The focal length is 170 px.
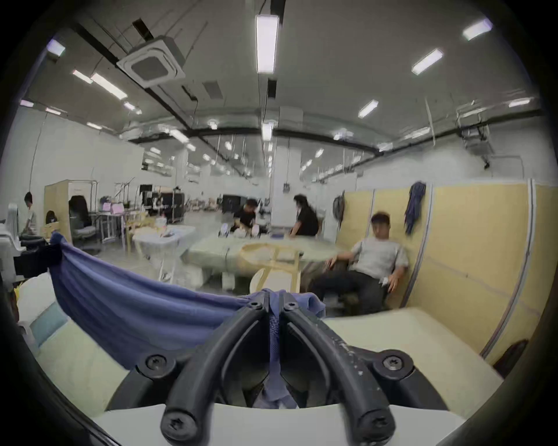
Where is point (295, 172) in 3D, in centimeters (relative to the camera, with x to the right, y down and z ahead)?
(63.9, -196.4, 620.1)

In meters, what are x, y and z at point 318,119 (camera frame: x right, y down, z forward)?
(1.659, -4.447, 6.033)

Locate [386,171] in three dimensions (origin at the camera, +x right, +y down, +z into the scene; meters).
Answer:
(4.803, -2.317, 6.114)

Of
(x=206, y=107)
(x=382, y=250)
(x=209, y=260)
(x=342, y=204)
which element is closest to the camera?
(x=382, y=250)

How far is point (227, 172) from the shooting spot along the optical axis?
7.10m

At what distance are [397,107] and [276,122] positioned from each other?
186.56 inches

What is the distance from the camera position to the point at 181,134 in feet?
15.72

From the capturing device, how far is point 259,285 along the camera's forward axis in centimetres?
102.3

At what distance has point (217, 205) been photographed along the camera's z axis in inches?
283.61

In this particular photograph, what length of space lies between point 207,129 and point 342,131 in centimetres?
525.8

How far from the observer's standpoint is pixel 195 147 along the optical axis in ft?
21.95

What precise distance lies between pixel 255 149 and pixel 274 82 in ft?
10.42

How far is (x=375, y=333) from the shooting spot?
1.965 ft

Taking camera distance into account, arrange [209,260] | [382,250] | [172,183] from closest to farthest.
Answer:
[382,250] → [209,260] → [172,183]

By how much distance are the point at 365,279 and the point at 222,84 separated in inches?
259.42

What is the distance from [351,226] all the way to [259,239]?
1475 mm

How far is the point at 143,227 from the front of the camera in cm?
249.3

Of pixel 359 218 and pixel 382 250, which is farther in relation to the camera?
pixel 359 218

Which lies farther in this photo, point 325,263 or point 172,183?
point 172,183

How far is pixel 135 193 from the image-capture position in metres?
3.72

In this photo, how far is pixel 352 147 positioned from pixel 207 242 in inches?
244.68

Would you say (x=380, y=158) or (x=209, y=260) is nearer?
(x=209, y=260)

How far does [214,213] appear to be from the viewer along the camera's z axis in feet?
23.63
